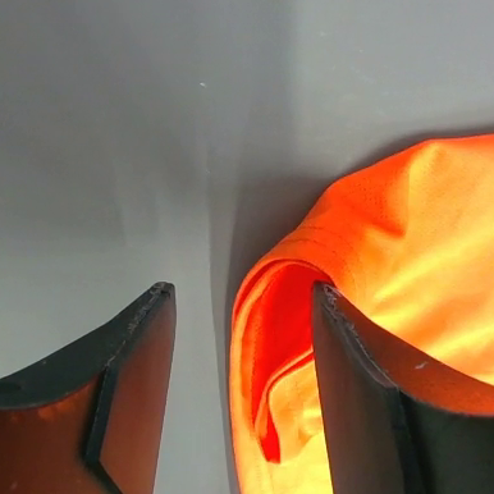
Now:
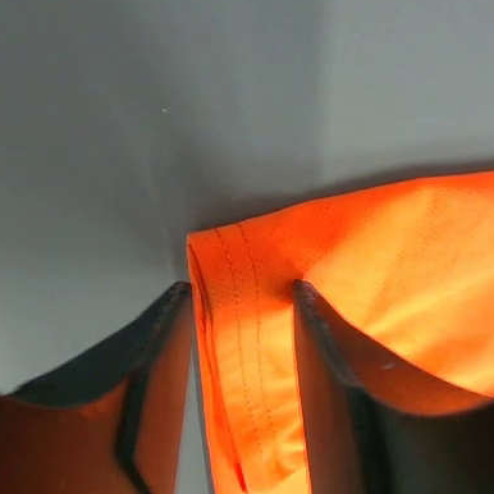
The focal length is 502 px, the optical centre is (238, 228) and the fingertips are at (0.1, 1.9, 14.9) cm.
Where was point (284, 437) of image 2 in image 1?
[304, 400]
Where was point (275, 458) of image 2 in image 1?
[299, 425]
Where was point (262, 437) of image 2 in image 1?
[293, 407]
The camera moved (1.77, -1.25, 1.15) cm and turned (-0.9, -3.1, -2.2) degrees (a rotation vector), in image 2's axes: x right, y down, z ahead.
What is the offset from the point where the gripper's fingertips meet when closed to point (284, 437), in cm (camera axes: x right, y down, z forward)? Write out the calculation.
Same point in image 1: (304, 400)
Lens distortion: small
Corrected for the turn = (304, 400) rotated by (0.9, 3.1, 2.2) degrees = (325, 396)
Shift in x = 325 − 284 = 41 px
Pixels from centre = 325 − 238 = 87 px
Depth = (focal length × move right − pixels from centre × move ahead) ÷ shift = (502 × 1.77 − 87 × 1.15) ÷ 41 = (888.54 − 100.05) ÷ 41 = 788.49 ÷ 41 = 19.2 cm
Right of the camera = (x − centre x) × depth ÷ focal length = (284 − 238) × 19.2 ÷ 502 = 1.8 cm
Down from the camera = (y − centre y) × depth ÷ focal length = (437 − 228) × 19.2 ÷ 502 = 8.0 cm
From the fingertips = (right, down, depth) − fingertips = (1.8, 8.0, 19.2) − (0.1, 1.9, 14.9) = (1.7, 6.1, 4.3) cm
Would closing now pinch that exact spot? no
